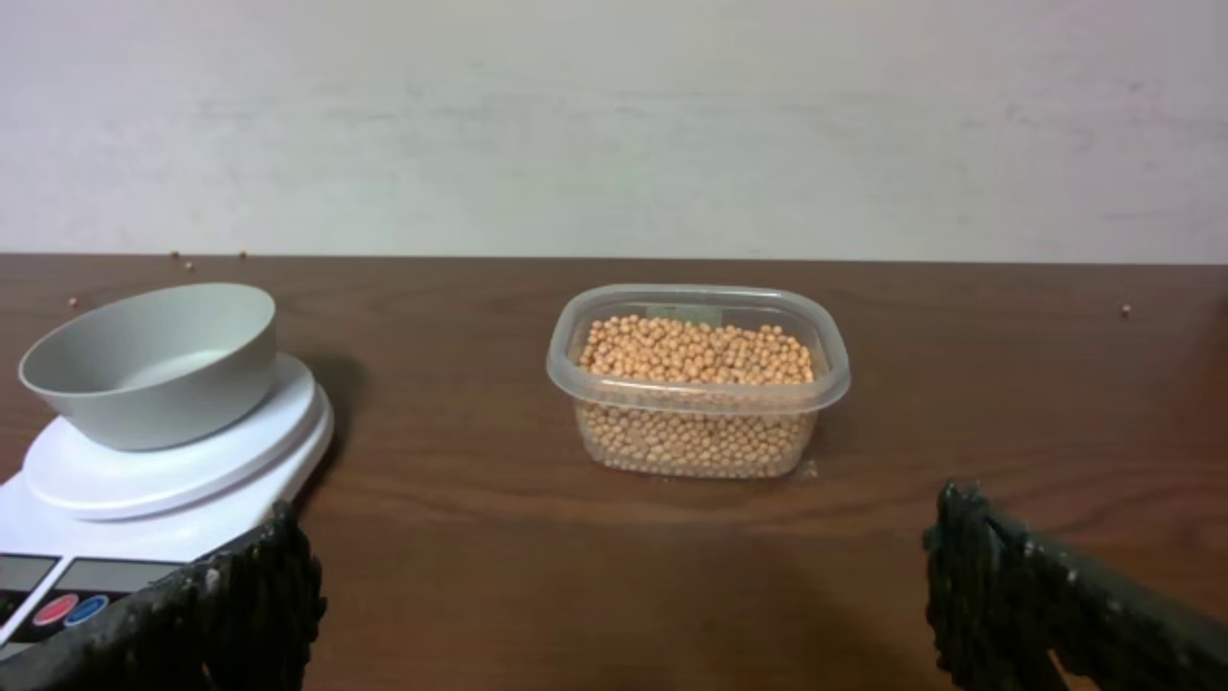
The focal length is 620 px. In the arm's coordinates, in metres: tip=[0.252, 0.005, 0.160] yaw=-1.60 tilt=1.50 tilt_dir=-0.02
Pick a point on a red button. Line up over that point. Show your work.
Red button: pixel (58, 607)
Going straight down, the gripper lands: below the image
Gap right in the image ≈ -0.242 m
Gap up in the image ≈ 0.111 m
Image right, in the arm's axes = (cos(yaw), sin(yaw)) = (cos(-1.60), sin(-1.60)) = (-0.029, -1.000)
Image up, in the arm's axes = (-sin(yaw), cos(yaw)) = (1.000, -0.029)
Move = gap right × image right + gap up × image up = -0.242 × (-0.029, -1.000) + 0.111 × (1.000, -0.029) = (0.118, 0.239) m
New position = tip + move = (0.252, 0.005) + (0.118, 0.239) = (0.370, 0.244) m
Length of the move = √(0.118² + 0.239²) = 0.267 m
Lined up to begin with (within 0.02 m)? 0.267 ≥ 0.02, so no
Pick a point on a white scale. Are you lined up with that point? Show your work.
White scale: pixel (112, 515)
Going straight down, the gripper lands: below the image
Gap right in the image ≈ -0.243 m
Gap up in the image ≈ 0.151 m
Image right, in the arm's axes = (cos(yaw), sin(yaw)) = (cos(-1.60), sin(-1.60)) = (-0.029, -1.000)
Image up, in the arm's axes = (-sin(yaw), cos(yaw)) = (1.000, -0.029)
Move = gap right × image right + gap up × image up = -0.243 × (-0.029, -1.000) + 0.151 × (1.000, -0.029) = (0.158, 0.239) m
New position = tip + move = (0.252, 0.005) + (0.158, 0.239) = (0.410, 0.244) m
Length of the move = √(0.158² + 0.239²) = 0.287 m
Lined up (within 0.02 m)? 0.287 ≥ 0.02, so no
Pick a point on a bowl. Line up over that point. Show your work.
Bowl: pixel (160, 363)
Going straight down, the gripper lands: below the image
Gap right in the image ≈ -0.285 m
Gap up in the image ≈ 0.262 m
Image right, in the arm's axes = (cos(yaw), sin(yaw)) = (cos(-1.60), sin(-1.60)) = (-0.029, -1.000)
Image up, in the arm's axes = (-sin(yaw), cos(yaw)) = (1.000, -0.029)
Move = gap right × image right + gap up × image up = -0.285 × (-0.029, -1.000) + 0.262 × (1.000, -0.029) = (0.270, 0.277) m
New position = tip + move = (0.252, 0.005) + (0.270, 0.277) = (0.522, 0.282) m
Length of the move = √(0.270² + 0.277²) = 0.387 m
Lined up to begin with (within 0.02 m)? 0.387 ≥ 0.02, so no
